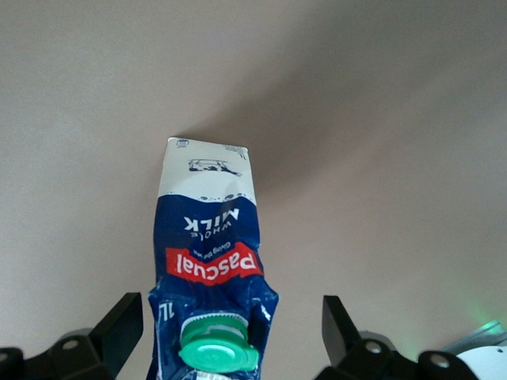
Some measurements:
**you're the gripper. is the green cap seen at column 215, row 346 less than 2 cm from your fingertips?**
No

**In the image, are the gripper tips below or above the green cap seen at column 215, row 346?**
Above

